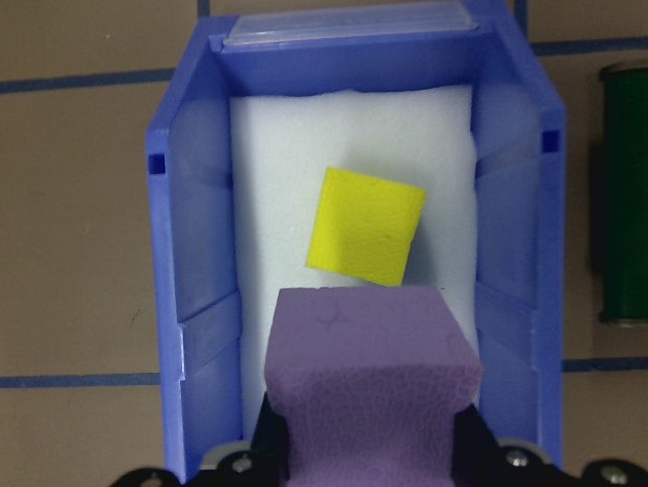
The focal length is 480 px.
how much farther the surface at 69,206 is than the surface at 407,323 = 236 millimeters
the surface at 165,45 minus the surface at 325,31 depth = 74 millimeters
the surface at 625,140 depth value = 288 millimeters
